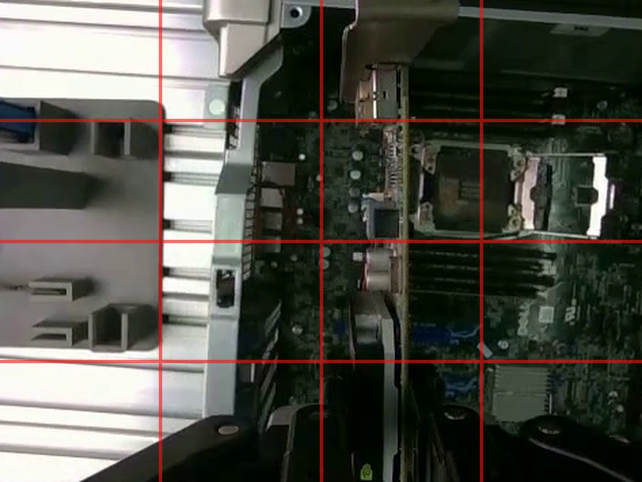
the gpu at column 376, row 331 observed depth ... 14.6 cm.
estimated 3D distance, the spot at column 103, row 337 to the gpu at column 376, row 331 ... 34.1 cm.
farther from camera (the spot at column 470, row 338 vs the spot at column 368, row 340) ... The spot at column 470, row 338.
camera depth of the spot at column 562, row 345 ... 41.8 cm.
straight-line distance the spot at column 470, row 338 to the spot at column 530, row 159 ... 14.9 cm.
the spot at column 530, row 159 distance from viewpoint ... 40.5 cm.
